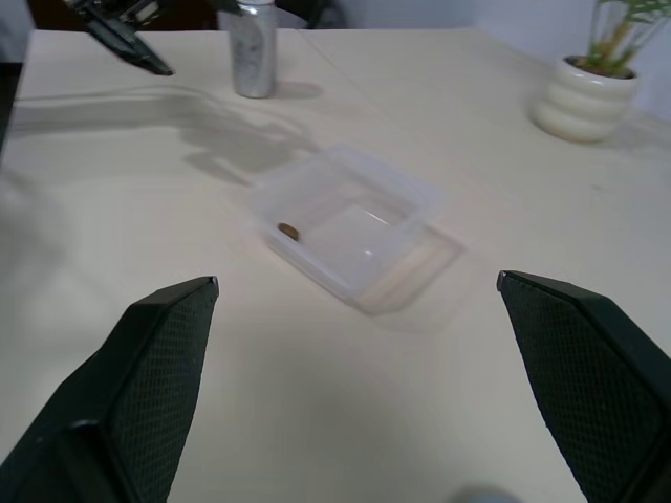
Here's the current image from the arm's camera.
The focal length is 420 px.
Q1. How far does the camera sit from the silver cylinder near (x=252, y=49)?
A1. I'd say 18.4 inches.

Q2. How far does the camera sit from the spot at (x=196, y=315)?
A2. I'd say 3.5 inches.

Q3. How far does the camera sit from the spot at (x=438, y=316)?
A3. I'd say 11.3 inches.

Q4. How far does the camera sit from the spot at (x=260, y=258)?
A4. I'd say 12.3 inches.

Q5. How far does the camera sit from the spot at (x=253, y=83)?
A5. I'd say 19.3 inches.

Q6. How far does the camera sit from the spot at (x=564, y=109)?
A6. I'd say 20.3 inches.

